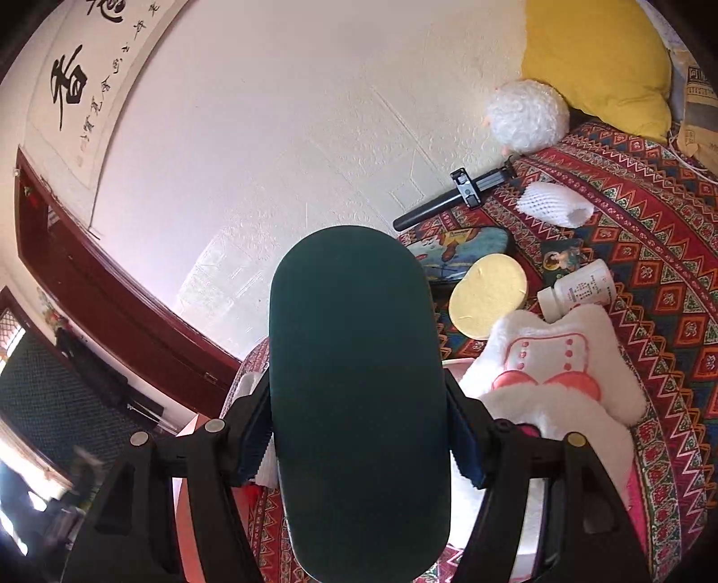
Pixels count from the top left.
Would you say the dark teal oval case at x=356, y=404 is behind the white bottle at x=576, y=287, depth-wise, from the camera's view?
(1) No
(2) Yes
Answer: 1
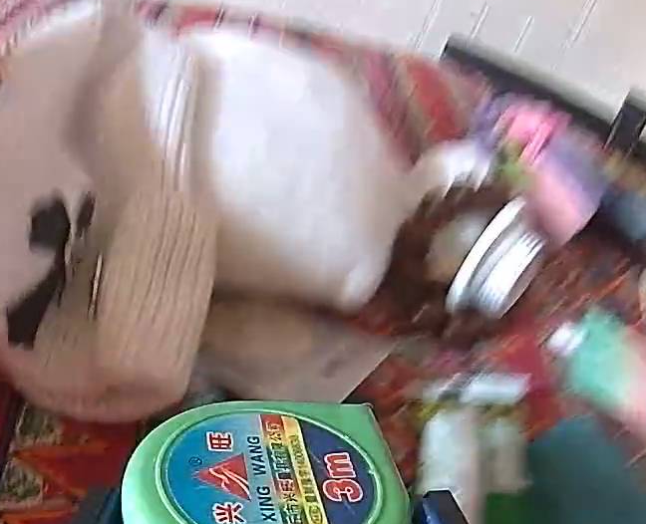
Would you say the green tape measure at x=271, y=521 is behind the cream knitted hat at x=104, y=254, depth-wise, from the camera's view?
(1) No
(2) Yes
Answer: 1
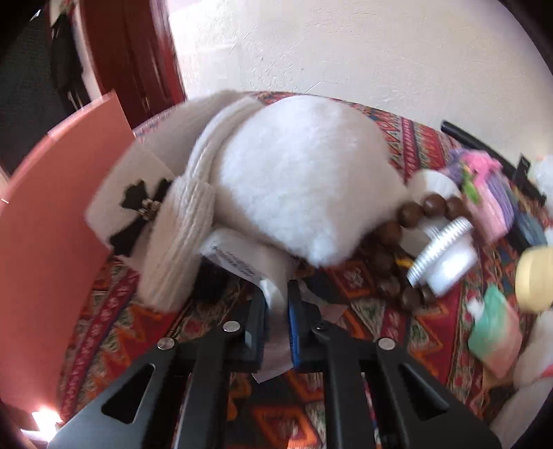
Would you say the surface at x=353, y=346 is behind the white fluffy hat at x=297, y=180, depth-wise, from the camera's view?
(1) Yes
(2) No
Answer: 2
